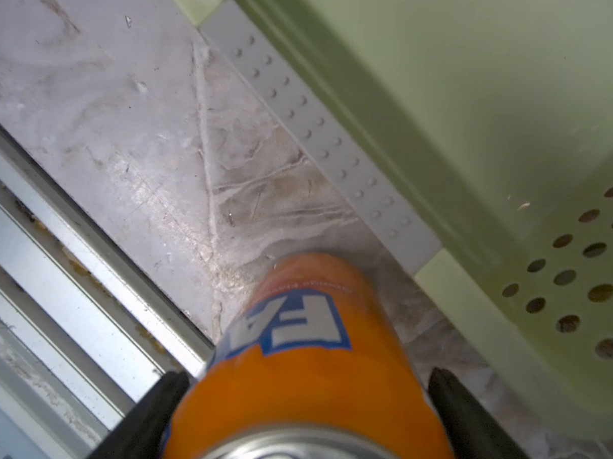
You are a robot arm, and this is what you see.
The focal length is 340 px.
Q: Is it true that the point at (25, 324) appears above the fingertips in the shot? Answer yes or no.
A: Yes.
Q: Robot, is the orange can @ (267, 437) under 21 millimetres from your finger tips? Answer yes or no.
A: No.
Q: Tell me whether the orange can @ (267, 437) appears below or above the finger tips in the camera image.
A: Below.
